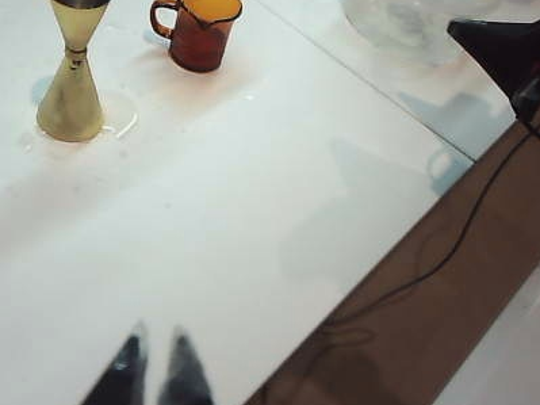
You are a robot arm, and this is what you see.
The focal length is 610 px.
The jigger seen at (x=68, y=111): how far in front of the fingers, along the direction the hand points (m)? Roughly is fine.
Looks like 0.33 m.

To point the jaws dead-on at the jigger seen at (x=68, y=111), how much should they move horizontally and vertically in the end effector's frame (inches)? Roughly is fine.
Go 4 in to the left and 6 in down.

